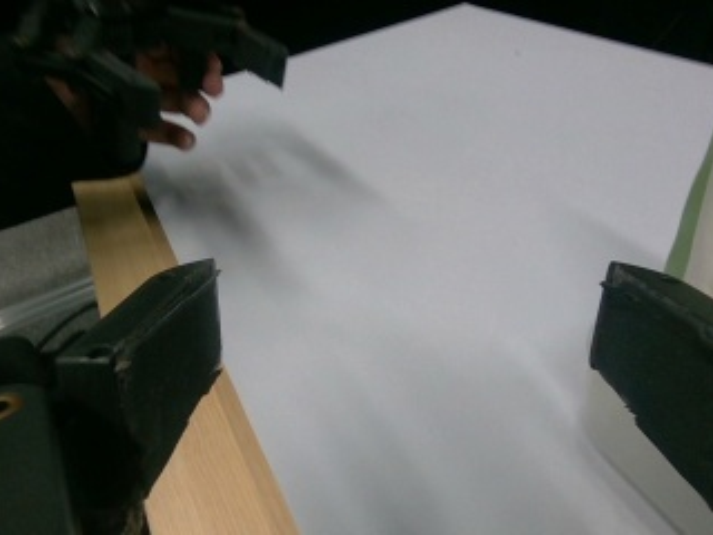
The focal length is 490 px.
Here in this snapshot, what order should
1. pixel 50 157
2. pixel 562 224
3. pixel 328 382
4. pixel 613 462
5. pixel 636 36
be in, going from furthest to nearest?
pixel 636 36, pixel 50 157, pixel 562 224, pixel 328 382, pixel 613 462

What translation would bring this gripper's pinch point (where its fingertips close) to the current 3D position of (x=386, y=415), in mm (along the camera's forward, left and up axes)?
(110, -5, -62)

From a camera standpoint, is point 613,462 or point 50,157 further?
point 50,157

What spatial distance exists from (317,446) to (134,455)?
6.32 inches

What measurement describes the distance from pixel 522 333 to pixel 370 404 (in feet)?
0.283

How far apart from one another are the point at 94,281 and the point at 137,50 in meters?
0.166

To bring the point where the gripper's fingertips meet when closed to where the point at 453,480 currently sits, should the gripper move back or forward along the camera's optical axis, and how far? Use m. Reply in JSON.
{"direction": "forward", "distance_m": 0.084}

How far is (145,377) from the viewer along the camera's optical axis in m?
0.067

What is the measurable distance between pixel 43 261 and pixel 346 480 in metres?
1.529

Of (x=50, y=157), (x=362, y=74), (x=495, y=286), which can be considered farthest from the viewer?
(x=362, y=74)

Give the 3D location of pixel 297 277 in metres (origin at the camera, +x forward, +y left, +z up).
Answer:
(0.302, 0.036, -0.006)

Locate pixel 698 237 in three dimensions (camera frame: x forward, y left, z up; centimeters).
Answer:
(14.3, -10.2, 0.9)

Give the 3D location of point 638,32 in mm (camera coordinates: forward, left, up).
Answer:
(1524, -897, 748)

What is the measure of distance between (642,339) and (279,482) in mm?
168

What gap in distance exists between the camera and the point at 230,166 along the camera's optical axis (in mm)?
421

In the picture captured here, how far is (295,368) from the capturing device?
0.816ft

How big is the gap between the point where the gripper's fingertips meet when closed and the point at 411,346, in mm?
144

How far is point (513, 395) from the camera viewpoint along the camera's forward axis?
22.1 centimetres

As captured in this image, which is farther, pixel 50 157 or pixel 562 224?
pixel 50 157

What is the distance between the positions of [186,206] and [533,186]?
0.859 feet

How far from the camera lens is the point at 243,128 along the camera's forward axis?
475 mm

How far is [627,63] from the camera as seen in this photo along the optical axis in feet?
1.564

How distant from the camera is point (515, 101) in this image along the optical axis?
445mm

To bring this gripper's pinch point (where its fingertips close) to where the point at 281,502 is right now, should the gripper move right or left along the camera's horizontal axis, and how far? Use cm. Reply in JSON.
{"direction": "left", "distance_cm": 4.1}

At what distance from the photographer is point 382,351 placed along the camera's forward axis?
25.1 cm

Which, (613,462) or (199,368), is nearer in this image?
(199,368)

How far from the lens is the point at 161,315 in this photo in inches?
2.85
